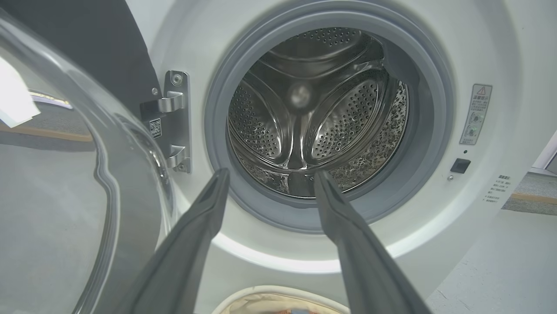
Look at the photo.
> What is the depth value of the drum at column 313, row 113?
65.3 cm
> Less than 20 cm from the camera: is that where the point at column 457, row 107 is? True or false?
False
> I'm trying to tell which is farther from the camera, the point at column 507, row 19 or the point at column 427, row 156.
The point at column 427, row 156
